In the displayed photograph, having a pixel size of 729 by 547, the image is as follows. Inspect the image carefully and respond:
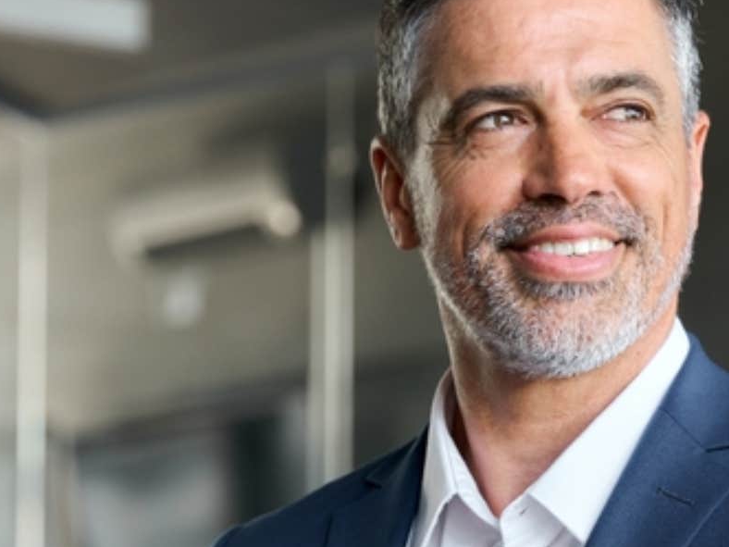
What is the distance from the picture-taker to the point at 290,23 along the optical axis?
7997mm

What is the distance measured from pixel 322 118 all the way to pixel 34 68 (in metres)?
1.01

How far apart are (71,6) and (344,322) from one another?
298cm

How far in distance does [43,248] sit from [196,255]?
0.53m

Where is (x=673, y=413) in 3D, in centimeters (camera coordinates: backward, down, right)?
(-171, 10, 23)

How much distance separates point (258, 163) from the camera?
8116 millimetres

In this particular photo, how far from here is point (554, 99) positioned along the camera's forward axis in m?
1.70

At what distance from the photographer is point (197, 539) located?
7.86 metres

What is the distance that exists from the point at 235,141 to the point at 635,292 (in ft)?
21.2

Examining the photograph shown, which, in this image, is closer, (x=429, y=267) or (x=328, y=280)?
(x=429, y=267)

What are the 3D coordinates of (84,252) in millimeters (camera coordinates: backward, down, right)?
(-7970, -73, -965)

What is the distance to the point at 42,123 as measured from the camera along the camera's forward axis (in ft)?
26.5

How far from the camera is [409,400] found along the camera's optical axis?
779cm

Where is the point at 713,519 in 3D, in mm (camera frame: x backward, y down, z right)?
(-1621, 174, 246)

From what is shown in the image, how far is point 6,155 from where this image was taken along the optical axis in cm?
793

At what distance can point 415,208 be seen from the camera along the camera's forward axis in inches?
73.1

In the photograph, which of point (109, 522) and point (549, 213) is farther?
point (109, 522)

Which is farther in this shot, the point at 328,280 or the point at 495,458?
the point at 328,280

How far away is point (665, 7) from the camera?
5.84 feet

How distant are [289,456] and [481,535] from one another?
6249mm

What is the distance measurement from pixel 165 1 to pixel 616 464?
6132 millimetres
